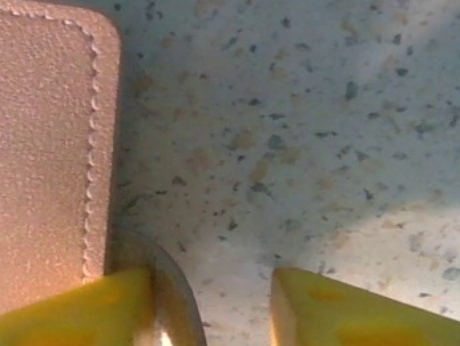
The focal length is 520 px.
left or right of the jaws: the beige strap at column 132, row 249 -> Left
